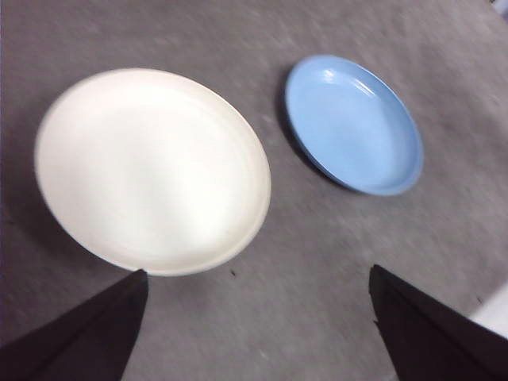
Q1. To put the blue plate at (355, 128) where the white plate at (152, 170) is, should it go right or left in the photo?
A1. Left

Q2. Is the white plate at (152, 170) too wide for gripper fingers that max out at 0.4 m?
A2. No

